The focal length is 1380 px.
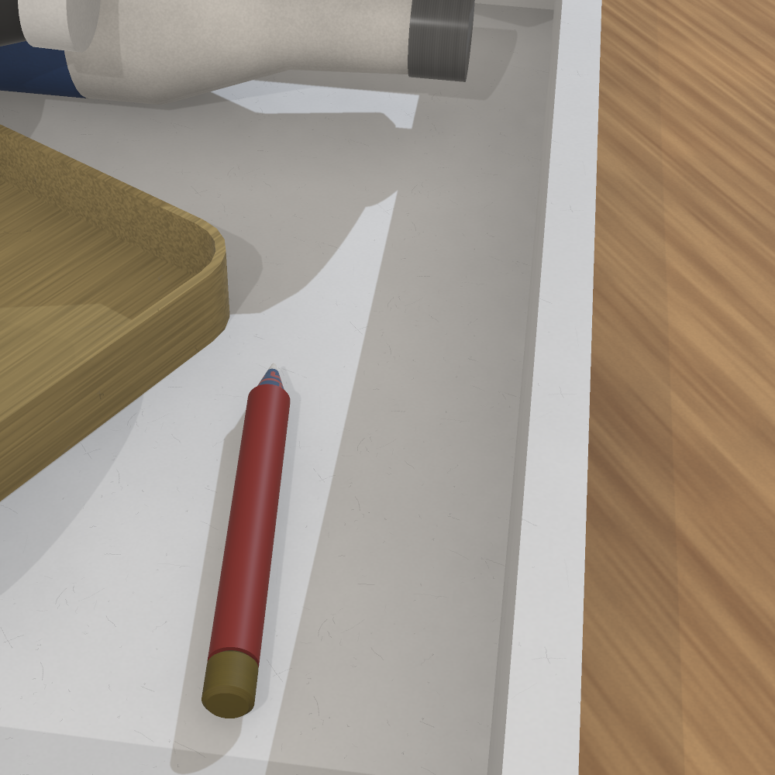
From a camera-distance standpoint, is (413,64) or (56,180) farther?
(413,64)

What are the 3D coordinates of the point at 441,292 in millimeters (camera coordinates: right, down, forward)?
(14, -25, 367)

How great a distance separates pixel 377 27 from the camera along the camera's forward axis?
403 mm

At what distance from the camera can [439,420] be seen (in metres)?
0.329

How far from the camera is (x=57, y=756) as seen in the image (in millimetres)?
257

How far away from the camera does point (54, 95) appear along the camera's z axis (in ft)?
1.438

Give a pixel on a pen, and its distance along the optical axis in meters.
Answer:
(248,553), 0.282 meters

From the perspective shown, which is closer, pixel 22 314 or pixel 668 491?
pixel 668 491

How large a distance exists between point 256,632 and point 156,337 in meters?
0.088

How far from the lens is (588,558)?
0.301 meters

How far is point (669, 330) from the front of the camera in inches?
14.26

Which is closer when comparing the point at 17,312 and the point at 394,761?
the point at 394,761

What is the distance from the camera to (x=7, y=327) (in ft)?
1.135

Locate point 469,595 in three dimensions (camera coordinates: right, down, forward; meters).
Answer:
(0.017, 0.043, 0.289)

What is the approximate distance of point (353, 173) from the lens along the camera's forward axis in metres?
0.409

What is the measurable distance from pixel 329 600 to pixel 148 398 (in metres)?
0.076

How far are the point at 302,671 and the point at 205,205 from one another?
166mm

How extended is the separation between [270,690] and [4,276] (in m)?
0.149
